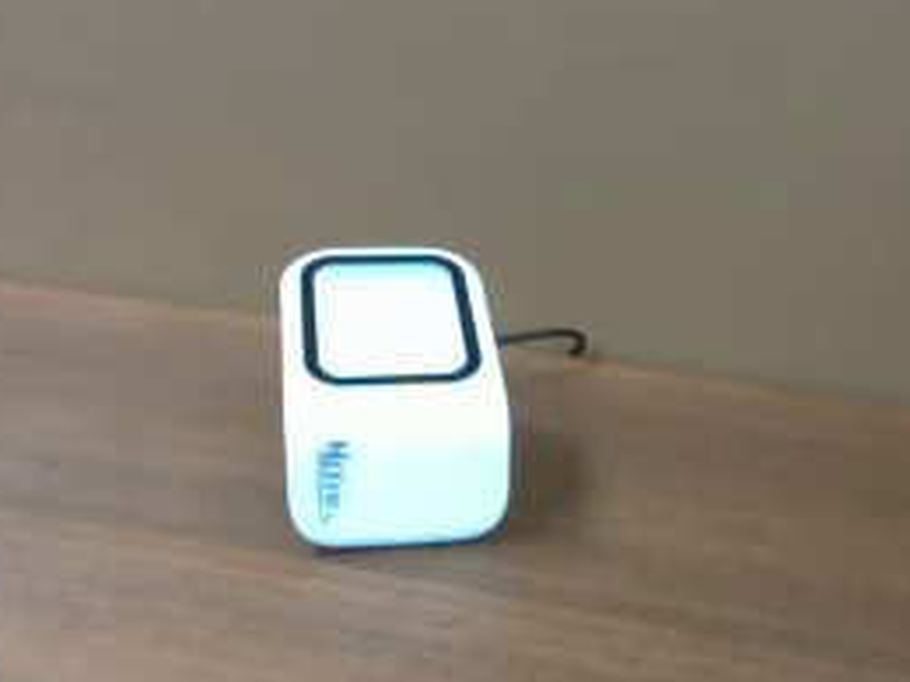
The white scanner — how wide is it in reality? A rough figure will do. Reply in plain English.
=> The white scanner: about 3 in.
